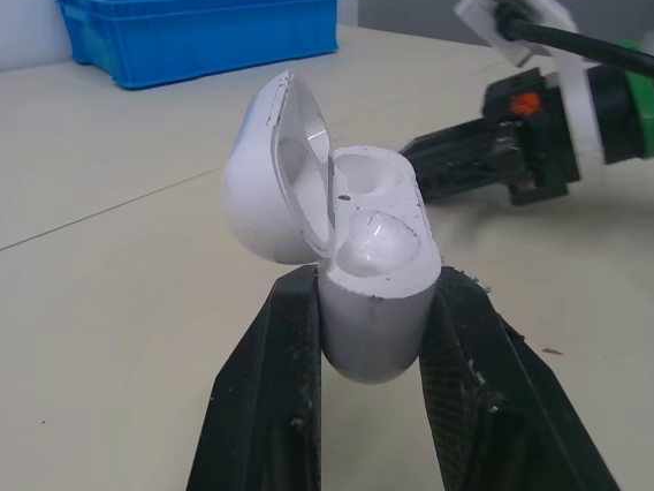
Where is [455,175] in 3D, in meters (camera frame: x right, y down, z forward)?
(0.063, -0.034, 0.223)

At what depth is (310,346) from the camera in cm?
6.6

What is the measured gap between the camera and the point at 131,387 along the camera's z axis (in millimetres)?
154

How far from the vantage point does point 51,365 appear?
6.35 inches

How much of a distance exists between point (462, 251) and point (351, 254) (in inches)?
5.99

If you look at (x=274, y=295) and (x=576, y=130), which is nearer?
(x=274, y=295)

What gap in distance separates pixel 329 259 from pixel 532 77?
179 mm

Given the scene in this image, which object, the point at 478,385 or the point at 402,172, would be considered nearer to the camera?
the point at 478,385

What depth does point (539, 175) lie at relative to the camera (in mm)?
209

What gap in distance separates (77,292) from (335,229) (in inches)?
6.35

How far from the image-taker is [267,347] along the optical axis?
0.07 meters

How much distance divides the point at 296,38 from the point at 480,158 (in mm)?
405

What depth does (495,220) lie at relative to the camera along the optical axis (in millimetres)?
233

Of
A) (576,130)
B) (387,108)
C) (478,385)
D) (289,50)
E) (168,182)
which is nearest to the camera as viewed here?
(478,385)

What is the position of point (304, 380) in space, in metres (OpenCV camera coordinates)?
(-0.003, 0.018, 0.062)

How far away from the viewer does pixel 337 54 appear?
0.58 metres

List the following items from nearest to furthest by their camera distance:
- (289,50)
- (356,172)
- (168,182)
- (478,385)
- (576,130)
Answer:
(478,385) < (356,172) < (576,130) < (168,182) < (289,50)

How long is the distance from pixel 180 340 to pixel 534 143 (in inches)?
6.78

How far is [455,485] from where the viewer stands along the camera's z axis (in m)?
0.07

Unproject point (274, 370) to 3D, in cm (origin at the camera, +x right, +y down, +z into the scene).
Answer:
(-0.7, 1.7, 6.3)

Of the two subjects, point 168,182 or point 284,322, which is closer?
point 284,322

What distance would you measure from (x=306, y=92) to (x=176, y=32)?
40.8cm

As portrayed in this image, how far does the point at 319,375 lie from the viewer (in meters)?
0.07
